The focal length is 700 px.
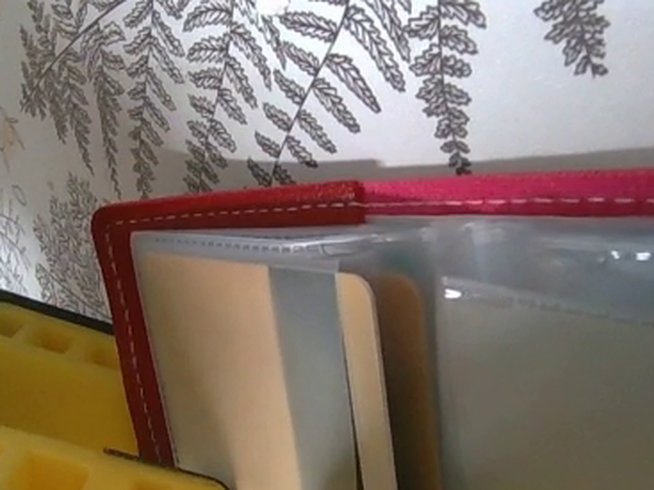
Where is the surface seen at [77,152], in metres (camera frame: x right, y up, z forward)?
(-0.058, 0.021, 0.163)

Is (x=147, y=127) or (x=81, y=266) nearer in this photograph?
(x=147, y=127)

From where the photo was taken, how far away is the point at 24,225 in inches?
8.01

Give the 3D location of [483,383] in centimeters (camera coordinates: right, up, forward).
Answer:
(1.7, -1.5, 7.4)

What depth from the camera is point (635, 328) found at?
0.062m

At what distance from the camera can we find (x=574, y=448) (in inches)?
2.67

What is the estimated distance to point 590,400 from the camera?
6.6 cm

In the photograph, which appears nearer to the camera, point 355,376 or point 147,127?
point 355,376

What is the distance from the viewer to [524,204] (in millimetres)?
72

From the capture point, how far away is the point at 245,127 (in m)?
0.112

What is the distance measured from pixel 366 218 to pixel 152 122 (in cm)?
6.0

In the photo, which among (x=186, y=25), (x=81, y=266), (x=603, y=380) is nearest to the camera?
(x=603, y=380)

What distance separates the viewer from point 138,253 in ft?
0.383

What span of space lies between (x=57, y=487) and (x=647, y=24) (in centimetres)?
9.5

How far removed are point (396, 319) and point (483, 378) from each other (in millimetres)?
12

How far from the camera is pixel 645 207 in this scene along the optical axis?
0.063 m

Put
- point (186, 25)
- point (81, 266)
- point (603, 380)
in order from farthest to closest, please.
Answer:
point (81, 266) → point (186, 25) → point (603, 380)

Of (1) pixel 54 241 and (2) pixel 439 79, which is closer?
(2) pixel 439 79

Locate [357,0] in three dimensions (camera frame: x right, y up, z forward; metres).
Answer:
(0.004, 0.030, 0.089)

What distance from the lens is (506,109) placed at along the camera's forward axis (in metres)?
0.076

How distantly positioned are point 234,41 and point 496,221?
0.184 feet

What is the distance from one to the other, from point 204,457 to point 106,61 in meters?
0.081
